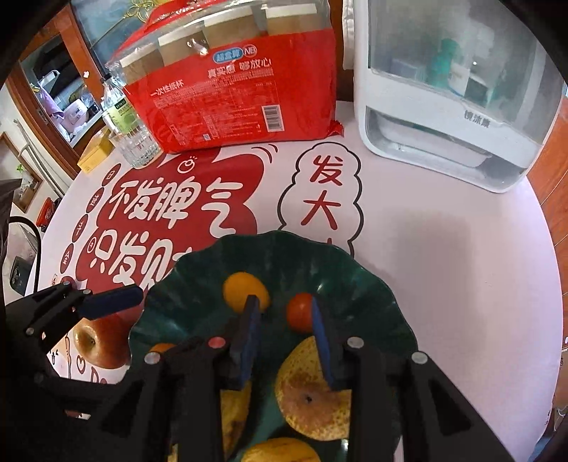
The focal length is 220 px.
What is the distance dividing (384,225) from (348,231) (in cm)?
3.8

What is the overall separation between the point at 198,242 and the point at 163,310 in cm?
8.2

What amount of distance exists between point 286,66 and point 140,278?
0.285 metres

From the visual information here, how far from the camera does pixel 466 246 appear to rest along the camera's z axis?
0.172m

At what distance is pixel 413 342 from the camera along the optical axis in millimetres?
121

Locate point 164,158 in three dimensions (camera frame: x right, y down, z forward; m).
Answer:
(-0.210, -0.150, 0.315)

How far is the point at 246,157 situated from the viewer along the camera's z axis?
0.271 m

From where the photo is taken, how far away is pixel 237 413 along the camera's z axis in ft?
0.361

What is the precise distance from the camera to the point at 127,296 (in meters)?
0.132

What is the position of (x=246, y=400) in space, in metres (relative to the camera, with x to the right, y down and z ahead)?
(-0.026, 0.107, 0.119)

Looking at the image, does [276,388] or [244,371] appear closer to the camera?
[244,371]

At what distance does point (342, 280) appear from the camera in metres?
0.157

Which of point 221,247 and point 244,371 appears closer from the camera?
point 244,371

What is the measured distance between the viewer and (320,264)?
0.166 metres

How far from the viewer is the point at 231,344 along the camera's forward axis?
0.078 meters

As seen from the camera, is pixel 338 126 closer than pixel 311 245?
No

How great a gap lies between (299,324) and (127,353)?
6.98 inches

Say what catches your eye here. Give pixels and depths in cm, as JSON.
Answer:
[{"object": "tomato", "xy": [299, 316], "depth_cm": 14.7}]
